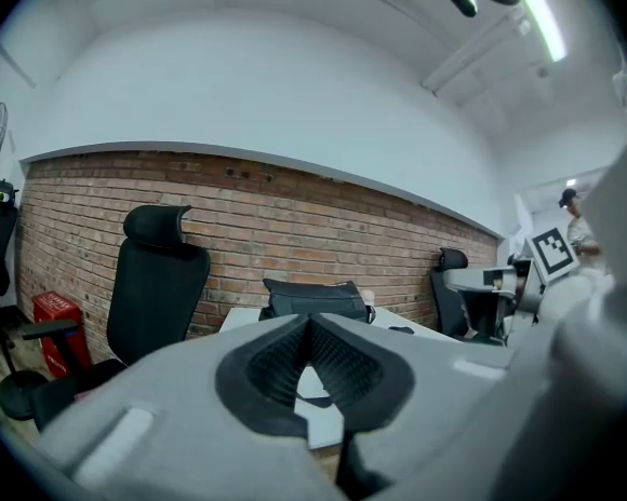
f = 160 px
Prompt: From the camera, how far is the bag at (314,295)?
Response: 0.450 metres

Prompt: From the camera, how far is the table at (238,317)?
Response: 0.593 metres

Prompt: From the camera, how far is the spot at pixel (288,95)?
Response: 0.605 metres

Prompt: From the camera, how far is the spot at pixel (177,282)?
Response: 0.427 metres

Prompt: From the camera, how far is the spot at pixel (301,153)?
Response: 0.634 metres

Prompt: From the camera, how far is the spot at pixel (315,191)?
Response: 0.801 metres

